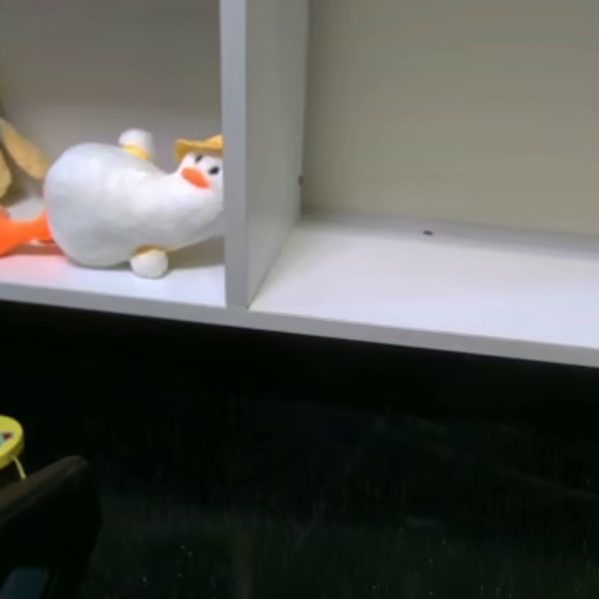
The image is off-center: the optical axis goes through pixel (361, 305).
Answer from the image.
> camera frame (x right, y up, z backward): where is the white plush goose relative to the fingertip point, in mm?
[-132, 87, -210]
